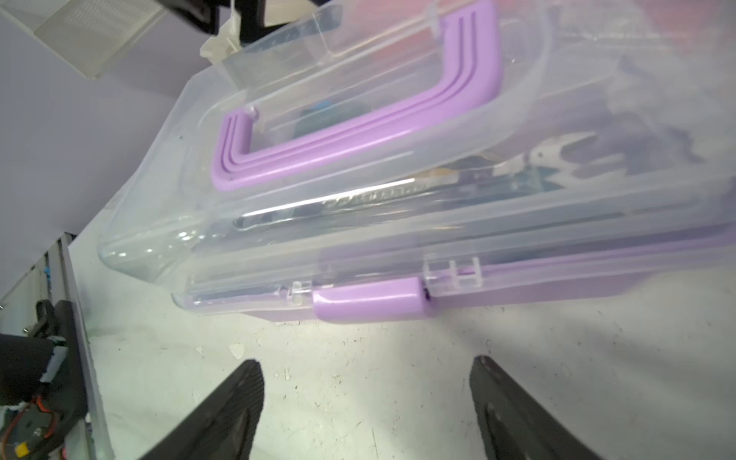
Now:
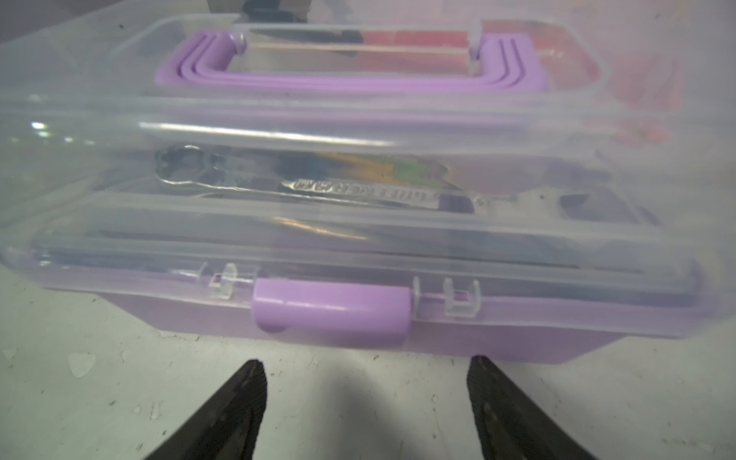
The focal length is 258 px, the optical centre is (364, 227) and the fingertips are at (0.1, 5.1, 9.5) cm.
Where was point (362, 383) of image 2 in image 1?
[424, 338]
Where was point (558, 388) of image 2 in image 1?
[618, 318]
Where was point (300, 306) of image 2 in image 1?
[344, 304]
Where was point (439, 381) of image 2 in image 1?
[492, 327]
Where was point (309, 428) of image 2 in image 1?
[389, 376]
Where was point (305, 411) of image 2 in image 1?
[384, 364]
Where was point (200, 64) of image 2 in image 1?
[233, 152]
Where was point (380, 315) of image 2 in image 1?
[400, 302]
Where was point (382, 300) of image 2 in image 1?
[399, 290]
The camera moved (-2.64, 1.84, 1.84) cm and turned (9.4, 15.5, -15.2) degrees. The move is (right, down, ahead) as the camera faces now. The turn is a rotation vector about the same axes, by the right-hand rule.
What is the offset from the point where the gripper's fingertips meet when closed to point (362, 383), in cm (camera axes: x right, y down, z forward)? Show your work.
In image 1: (424, 338)
Lens distortion: small
With the camera's turn undone = (424, 338) rotated by (-9.4, -15.5, 15.2) degrees = (317, 394)
Disparity in x = 317 - 362 = -45 px
Pixels from centre = 317 - 364 = -47 px
Depth = (focal length * move right - pixels from centre * move ahead) / disparity = (258 * (-2.64) - (-47) * 1.84) / (-45) = (-681.12 - (-86.48)) / (-45) = -594.64 / (-45) = 13.2 cm
Right of the camera: about -0.1 cm
Down from the camera: about 7.5 cm
From the fingertips = (right, down, depth) - fingertips = (-0.1, 7.5, 13.2) - (0.1, 5.1, 9.5) = (-0.2, 2.4, 3.7) cm
Between the fingers? no
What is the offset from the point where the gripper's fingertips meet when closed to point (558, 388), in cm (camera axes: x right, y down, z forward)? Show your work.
In image 1: (618, 318)
Lens distortion: small
With the camera's turn undone = (618, 318) rotated by (-9.4, -15.5, 15.2) degrees = (490, 396)
Disparity in x = 490 - 558 = -68 px
Pixels from centre = 490 - 364 = 126 px
Depth = (focal length * move right - pixels from centre * move ahead) / disparity = (258 * (-2.64) - 126 * 1.84) / (-68) = (-681.12 - 231.84) / (-68) = -912.96 / (-68) = 13.4 cm
Right of the camera: about 10.1 cm
Down from the camera: about 7.9 cm
From the fingertips = (right, down, depth) - fingertips = (10.1, 7.9, 13.4) - (0.1, 5.1, 9.5) = (10.0, 2.8, 3.9) cm
Between the fingers? no
